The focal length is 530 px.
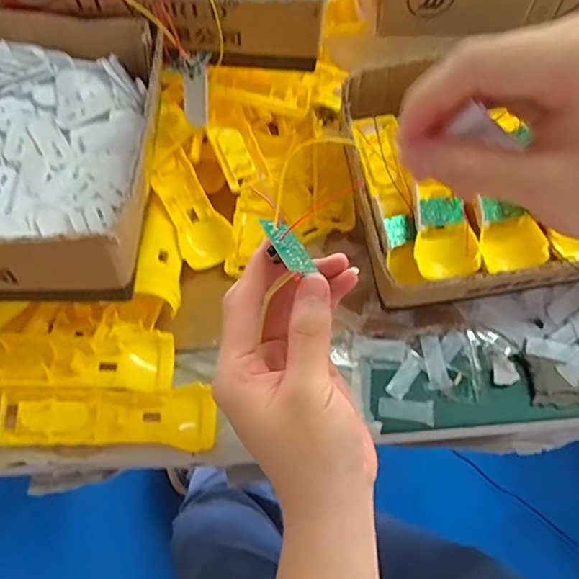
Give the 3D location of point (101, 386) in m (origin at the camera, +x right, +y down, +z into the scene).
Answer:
(-0.148, 0.077, 0.423)

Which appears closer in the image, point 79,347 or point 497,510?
point 79,347

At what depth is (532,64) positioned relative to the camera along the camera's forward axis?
0.183m

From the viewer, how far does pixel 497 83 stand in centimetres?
19.1

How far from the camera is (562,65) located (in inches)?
7.18

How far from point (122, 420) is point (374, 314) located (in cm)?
23.7

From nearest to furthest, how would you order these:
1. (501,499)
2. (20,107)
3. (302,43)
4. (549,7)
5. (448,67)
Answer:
(448,67) → (20,107) → (302,43) → (549,7) → (501,499)

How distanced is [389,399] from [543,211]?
0.284m

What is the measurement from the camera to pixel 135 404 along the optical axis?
424 mm

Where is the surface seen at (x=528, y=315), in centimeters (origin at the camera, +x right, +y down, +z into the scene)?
(22.8, 2.5, 49.7)

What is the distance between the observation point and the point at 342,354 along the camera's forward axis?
0.475 m

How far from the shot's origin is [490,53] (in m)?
0.187

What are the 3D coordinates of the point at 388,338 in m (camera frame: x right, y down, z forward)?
(0.091, 0.045, 0.484)

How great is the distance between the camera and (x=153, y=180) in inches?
20.11

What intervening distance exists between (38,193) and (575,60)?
336mm

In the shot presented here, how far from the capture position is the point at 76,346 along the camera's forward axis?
1.401 ft

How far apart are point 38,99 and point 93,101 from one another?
4.2cm

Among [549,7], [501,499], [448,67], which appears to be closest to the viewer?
[448,67]

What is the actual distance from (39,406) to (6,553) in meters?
0.884

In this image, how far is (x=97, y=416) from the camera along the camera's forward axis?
423mm

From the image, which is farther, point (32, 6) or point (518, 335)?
point (518, 335)

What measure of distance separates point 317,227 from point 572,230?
33.8 cm
